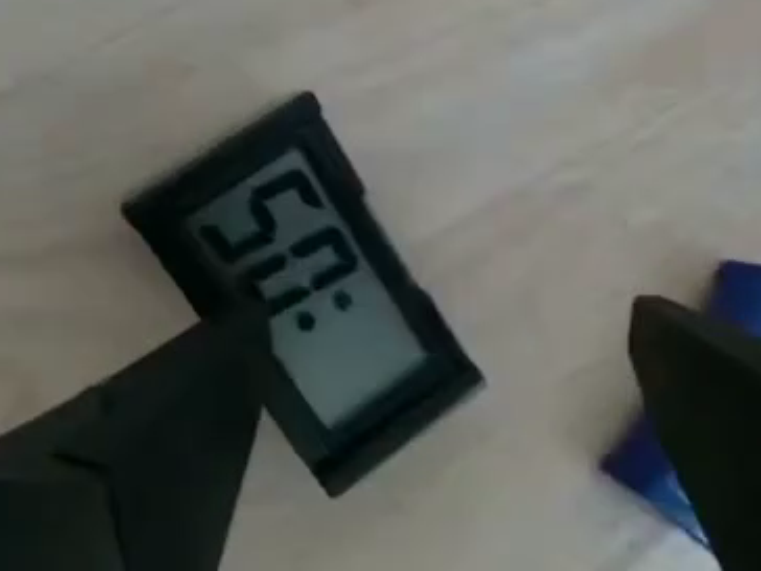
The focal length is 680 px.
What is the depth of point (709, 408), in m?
0.084
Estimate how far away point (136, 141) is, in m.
0.114
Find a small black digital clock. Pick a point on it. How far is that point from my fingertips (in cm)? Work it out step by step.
Where the fingertips would meet: pixel (445, 320), depth ≈ 11.0 cm
Small black digital clock: pixel (258, 226), depth ≈ 10.8 cm
Forward = object depth − fingertip depth = 10.8 − 11.0 = -0.2 cm
Right of the fingertips ≈ -3.0 cm
Down from the fingertips ≈ -1.5 cm
Straight-line distance = √(forward² + right² + down²) = √((-0.2)² + (-3.0)² + (-1.5)²) = 3.4 cm
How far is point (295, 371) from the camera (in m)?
0.113
